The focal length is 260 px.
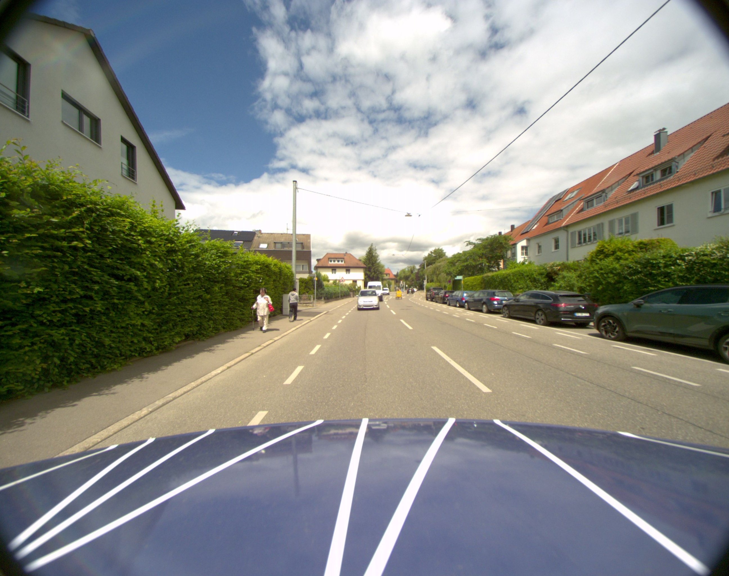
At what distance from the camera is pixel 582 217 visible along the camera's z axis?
23.5 m

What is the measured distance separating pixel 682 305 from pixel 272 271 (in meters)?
13.5

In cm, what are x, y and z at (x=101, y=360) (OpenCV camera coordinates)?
(-474, 125, 458)

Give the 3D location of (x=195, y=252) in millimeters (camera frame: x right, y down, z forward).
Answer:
(-5146, -1146, 7749)

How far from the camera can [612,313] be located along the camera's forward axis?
7.51m

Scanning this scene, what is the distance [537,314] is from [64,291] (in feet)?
45.1

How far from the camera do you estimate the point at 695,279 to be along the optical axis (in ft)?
27.5

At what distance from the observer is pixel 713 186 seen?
14500mm

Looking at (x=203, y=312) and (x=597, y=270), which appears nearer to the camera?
(x=203, y=312)

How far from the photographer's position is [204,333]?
7727 millimetres

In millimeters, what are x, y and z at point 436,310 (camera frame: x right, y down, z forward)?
(5283, 1426, 19072)

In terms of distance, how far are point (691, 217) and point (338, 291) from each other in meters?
31.6

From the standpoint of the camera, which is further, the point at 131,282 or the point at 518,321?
the point at 518,321

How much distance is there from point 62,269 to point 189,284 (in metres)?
2.84

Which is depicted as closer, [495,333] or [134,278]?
[134,278]

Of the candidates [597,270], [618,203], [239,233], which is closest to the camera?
[597,270]

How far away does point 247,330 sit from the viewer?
10242mm

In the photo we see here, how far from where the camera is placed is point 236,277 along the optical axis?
32.5 ft

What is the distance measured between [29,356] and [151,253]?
7.60 feet

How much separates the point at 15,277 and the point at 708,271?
1602 cm

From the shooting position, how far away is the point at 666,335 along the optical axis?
6153mm

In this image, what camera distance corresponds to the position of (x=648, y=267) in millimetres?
9879

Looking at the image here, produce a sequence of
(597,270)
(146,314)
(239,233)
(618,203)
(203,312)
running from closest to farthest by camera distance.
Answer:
(146,314) < (203,312) < (597,270) < (618,203) < (239,233)
